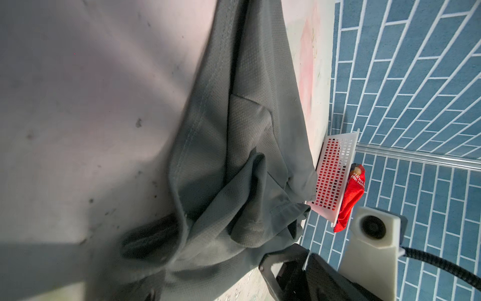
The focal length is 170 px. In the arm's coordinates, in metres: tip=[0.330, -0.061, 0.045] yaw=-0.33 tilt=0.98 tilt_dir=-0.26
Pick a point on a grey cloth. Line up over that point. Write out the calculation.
Grey cloth: pixel (243, 172)
Spot straight below the gripper: (206, 244)
Offset right in the image: about 0.043 m
Offset up in the image: about 0.029 m
Image right, in the arm's axes = (cos(yaw), sin(yaw)) = (cos(-0.33), sin(-0.33)) = (0.946, -0.324)
Image up, in the arm's axes = (-sin(yaw), cos(yaw)) = (0.324, 0.946)
Move = offset right * image right + offset up * image up = 0.043 * (0.946, -0.324) + 0.029 * (0.324, 0.946) = (0.050, 0.014) m
New position = tip + move = (0.330, -0.061) + (0.050, 0.014) = (0.380, -0.047) m
Distance to move = sqrt(0.050^2 + 0.014^2) = 0.052 m
Lined up to begin with (within 0.02 m)? 0.052 >= 0.02, so no
